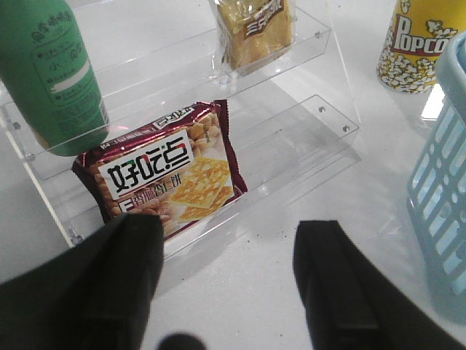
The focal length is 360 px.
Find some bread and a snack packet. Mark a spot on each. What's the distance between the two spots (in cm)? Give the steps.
Bread: pixel (255, 29), depth ≈ 35.1 cm
Snack packet: pixel (164, 179), depth ≈ 32.4 cm
Gap in the image plane ≈ 16.8 cm
Depth gap = 35.1 − 32.4 = 2.7 cm
Straight-line distance = √(gap in the image plane² + depth gap²) = √(16.8² + 2.7²) = 17.0 cm
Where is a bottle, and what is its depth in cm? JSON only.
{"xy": [47, 73], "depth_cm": 25.9}
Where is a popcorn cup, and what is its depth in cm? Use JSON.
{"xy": [415, 44], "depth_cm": 47.9}
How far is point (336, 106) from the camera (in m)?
0.523
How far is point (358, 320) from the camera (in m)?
0.072
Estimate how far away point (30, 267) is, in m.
0.362
